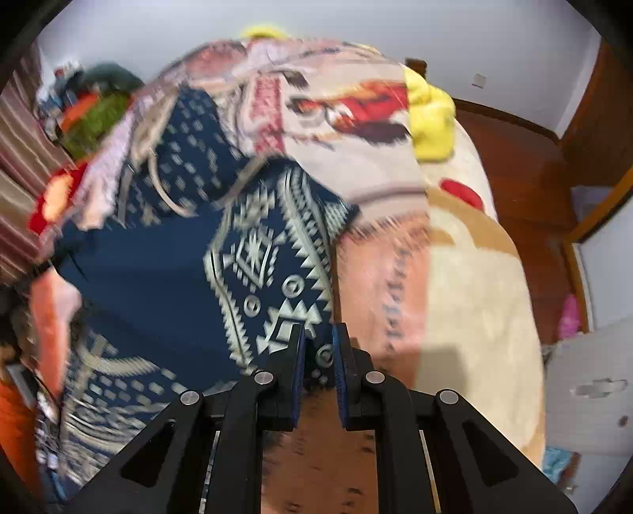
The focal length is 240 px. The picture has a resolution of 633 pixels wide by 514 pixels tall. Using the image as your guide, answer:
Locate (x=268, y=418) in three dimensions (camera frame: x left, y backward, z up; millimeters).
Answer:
(16, -63, -47)

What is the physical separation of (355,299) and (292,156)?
0.14m

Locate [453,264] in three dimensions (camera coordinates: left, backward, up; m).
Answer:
(-0.094, -0.153, 0.001)

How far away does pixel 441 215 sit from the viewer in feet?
0.55

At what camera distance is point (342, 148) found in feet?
0.71

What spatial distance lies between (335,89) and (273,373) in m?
0.36

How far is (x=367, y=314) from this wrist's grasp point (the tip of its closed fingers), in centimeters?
3.8

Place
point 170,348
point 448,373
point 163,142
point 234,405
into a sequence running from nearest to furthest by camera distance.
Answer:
point 234,405 < point 448,373 < point 170,348 < point 163,142

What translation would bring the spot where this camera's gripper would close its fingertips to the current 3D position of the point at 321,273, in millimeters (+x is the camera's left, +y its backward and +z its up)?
(0, -5, 33)

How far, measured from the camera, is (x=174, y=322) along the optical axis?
0.490 feet

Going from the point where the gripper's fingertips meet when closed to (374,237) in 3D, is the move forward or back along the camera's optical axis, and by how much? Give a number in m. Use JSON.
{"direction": "forward", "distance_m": 0.039}

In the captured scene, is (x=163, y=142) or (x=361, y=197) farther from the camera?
(x=163, y=142)

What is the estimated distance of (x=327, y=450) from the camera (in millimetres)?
115

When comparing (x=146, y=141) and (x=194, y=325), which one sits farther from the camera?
(x=146, y=141)

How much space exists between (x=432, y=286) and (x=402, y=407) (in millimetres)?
104

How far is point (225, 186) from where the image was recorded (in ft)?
0.69

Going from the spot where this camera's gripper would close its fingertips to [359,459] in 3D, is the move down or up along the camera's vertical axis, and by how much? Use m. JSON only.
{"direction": "down", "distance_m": 0.077}

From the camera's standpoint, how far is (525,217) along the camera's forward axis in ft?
2.59

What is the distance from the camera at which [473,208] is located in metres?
0.19

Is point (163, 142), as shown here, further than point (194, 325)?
Yes

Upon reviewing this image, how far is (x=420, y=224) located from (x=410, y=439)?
0.15 metres

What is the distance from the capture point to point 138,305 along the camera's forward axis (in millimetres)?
152

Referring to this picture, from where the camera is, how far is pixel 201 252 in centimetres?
15.0

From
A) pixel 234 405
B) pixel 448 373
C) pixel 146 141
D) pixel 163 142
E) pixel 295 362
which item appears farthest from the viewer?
pixel 146 141

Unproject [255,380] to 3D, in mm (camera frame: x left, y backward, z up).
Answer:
(21, -73, -38)

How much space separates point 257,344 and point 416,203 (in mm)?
150

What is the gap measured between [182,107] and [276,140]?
16.1 centimetres
